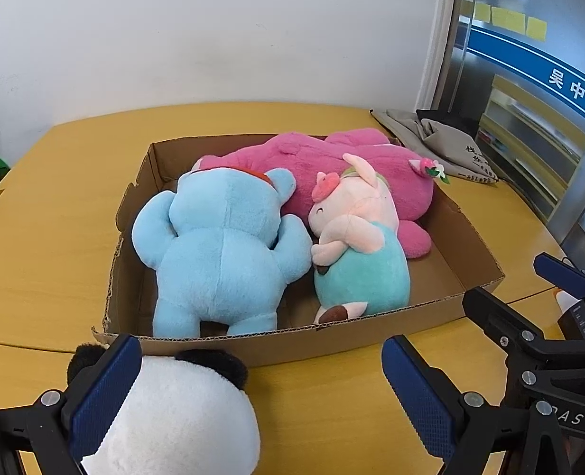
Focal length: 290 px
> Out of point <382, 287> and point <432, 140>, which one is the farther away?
Point <432, 140> is the more distant one.
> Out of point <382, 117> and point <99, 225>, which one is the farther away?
Point <382, 117> is the more distant one.
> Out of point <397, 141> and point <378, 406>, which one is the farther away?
Point <397, 141> is the more distant one.
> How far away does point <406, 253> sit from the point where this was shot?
39.1 cm or so.
